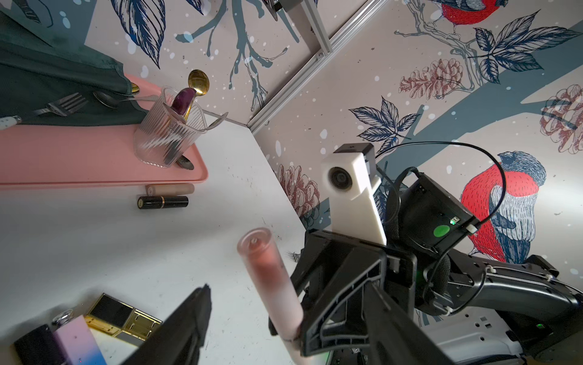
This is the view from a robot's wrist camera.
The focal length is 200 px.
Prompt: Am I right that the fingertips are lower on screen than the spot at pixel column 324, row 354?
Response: No.

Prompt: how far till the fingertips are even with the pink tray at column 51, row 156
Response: Around 19.1 centimeters to go.

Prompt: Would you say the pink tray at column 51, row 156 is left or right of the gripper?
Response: Should be left.

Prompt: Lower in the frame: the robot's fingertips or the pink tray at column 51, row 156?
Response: In the frame, the robot's fingertips appear lower than the pink tray at column 51, row 156.

